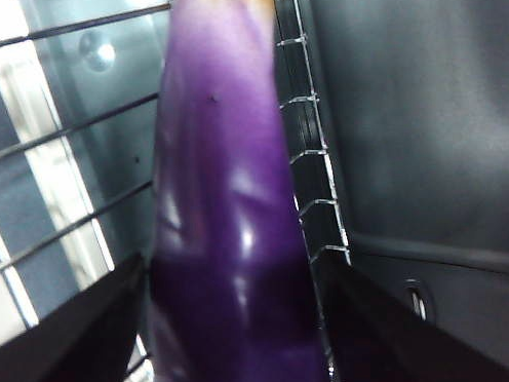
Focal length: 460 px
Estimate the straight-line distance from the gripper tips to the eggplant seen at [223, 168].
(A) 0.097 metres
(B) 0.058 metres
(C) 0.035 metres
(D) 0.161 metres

C

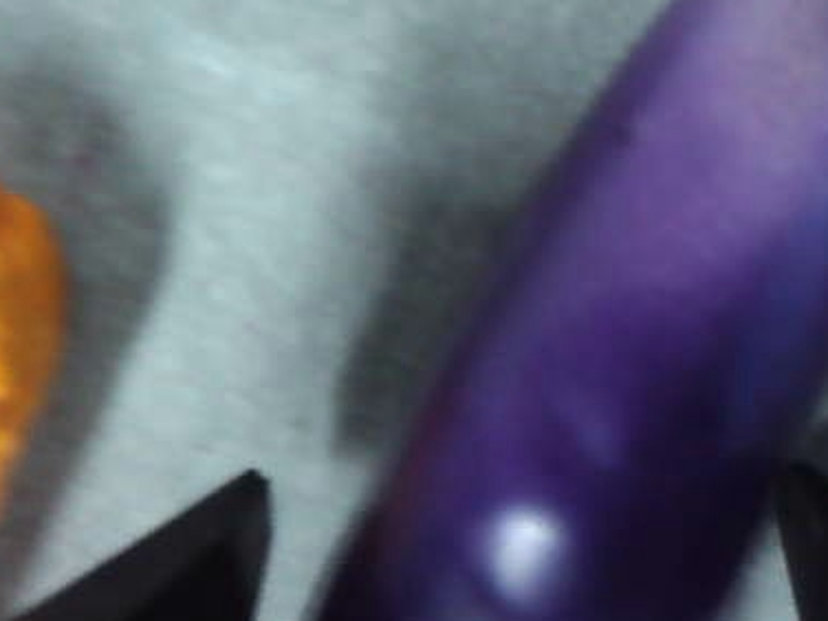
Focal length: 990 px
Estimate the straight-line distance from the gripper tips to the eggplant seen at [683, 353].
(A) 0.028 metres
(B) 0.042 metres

B

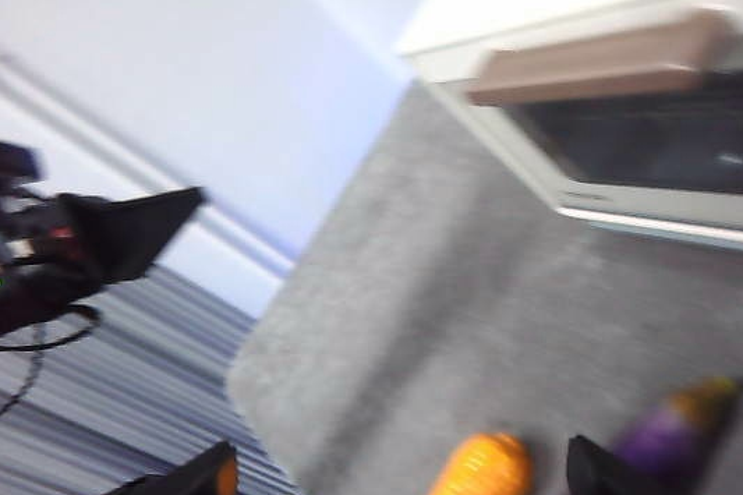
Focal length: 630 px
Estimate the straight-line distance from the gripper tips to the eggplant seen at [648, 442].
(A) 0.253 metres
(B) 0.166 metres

A

